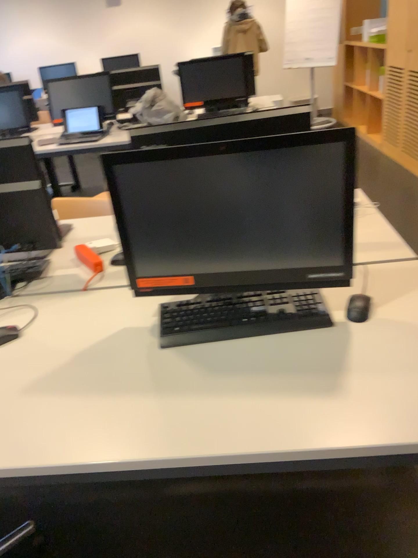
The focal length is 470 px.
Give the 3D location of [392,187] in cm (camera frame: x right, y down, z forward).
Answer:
(166, -77, 420)

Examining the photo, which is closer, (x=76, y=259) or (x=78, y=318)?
(x=78, y=318)

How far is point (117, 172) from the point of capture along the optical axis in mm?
1100

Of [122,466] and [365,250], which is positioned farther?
[365,250]

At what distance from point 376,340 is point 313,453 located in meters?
0.37

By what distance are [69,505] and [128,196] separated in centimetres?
116

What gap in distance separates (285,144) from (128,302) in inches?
26.2

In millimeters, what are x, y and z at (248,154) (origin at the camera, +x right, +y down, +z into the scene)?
(92, -270, 1066)

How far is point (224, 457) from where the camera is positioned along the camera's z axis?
888 mm

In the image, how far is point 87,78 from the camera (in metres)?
4.02

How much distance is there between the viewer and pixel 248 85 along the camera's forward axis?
3988 millimetres

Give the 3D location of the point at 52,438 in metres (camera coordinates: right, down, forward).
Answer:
(-0.32, 0.34, 0.96)

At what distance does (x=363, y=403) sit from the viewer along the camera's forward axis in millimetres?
949

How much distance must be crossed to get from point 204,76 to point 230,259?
3.22 metres

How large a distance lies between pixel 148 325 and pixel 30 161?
674mm

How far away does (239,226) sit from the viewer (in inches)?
45.4

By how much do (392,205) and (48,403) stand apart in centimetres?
357

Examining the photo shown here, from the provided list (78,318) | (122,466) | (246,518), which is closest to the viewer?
(122,466)

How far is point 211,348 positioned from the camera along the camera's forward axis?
1.16 metres

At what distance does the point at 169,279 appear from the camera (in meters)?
1.23

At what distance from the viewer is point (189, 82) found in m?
4.02

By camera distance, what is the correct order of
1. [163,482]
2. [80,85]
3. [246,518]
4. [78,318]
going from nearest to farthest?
[78,318] → [246,518] → [163,482] → [80,85]
